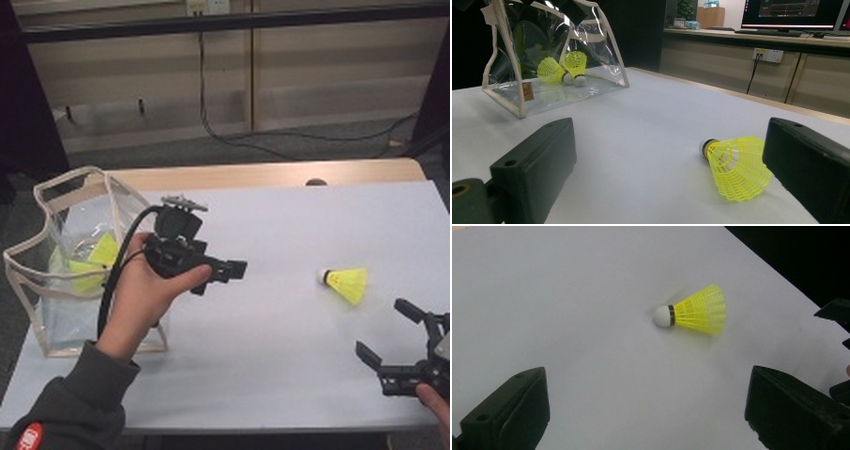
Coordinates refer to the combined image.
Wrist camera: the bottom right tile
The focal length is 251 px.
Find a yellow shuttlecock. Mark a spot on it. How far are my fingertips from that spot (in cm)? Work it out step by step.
Where the fingertips would meet: pixel (644, 380), depth ~ 11.4 cm
Yellow shuttlecock: pixel (694, 312), depth ~ 30.7 cm
Ahead = object depth - fingertip depth = 30.7 - 11.4 = 19.3 cm
Right of the fingertips ~ 7.8 cm
Down from the fingertips ~ -7.2 cm
Straight-line distance = sqrt(ahead**2 + right**2 + down**2) = sqrt(19.3**2 + 7.8**2 + (-7.2)**2) = 22.0 cm
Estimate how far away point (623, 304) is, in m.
0.330
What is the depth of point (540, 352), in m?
0.271
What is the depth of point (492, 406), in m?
0.067
